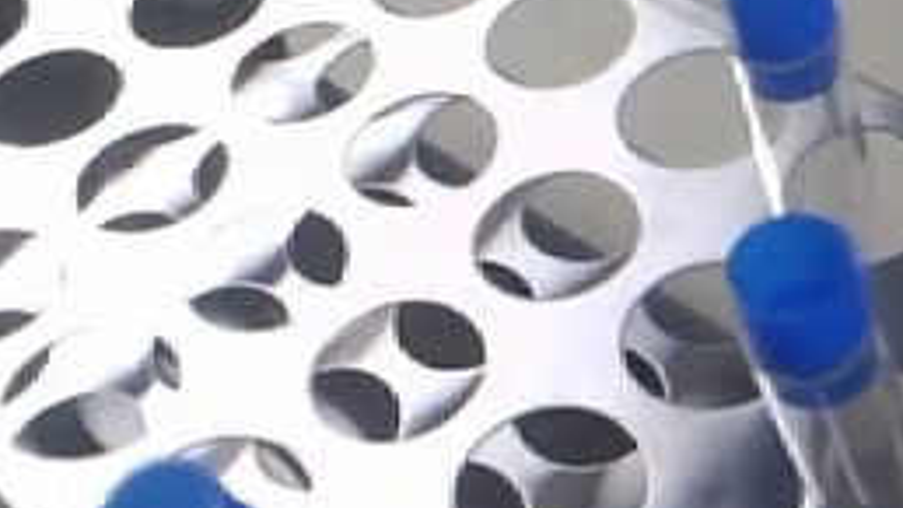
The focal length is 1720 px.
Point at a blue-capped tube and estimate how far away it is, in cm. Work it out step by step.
Position in the image: (799, 271)
Edges: (775, 406), (894, 365)
Apparent size = √((894 - 775)² + (406 - 365)²) = 126 px
Real size ≈ 1.1 cm
Depth = focal length · real size / apparent size = 1720 · 1.1 / 126 = 15.0 cm
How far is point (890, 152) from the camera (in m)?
0.208
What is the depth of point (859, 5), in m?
0.361
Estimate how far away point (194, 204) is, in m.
0.226
